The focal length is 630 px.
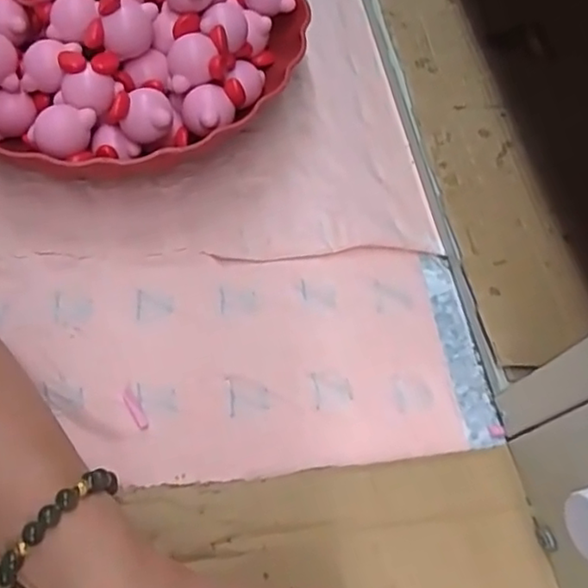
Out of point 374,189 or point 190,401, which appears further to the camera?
point 374,189

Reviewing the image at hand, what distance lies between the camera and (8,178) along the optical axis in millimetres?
349

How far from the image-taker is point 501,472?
1.050 ft

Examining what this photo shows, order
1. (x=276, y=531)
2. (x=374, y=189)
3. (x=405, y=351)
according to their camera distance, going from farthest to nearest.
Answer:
(x=374, y=189)
(x=405, y=351)
(x=276, y=531)

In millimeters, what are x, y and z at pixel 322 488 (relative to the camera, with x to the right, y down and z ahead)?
(11, 87, 303)

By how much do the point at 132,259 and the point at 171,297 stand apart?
0.03 meters

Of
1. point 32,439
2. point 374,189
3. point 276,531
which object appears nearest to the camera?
point 32,439

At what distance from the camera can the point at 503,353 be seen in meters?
0.33

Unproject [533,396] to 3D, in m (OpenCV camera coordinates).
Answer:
(0.105, 0.044, 0.306)

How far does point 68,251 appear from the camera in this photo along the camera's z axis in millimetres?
334

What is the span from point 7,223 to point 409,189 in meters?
0.24

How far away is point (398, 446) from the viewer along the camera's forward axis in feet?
1.05

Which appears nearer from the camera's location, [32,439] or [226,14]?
[32,439]

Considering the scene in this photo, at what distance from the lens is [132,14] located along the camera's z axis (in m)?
0.32

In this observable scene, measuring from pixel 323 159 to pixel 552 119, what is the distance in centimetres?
15.2

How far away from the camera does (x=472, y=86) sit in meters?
0.42

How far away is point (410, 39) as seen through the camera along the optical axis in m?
0.43

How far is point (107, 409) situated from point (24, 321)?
0.07 m

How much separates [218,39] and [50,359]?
0.639 feet

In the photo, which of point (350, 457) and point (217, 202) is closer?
point (350, 457)

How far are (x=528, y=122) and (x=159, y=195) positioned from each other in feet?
0.78

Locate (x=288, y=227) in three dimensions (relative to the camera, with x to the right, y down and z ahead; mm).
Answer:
(-4, -38, 363)

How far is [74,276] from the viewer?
32.9cm
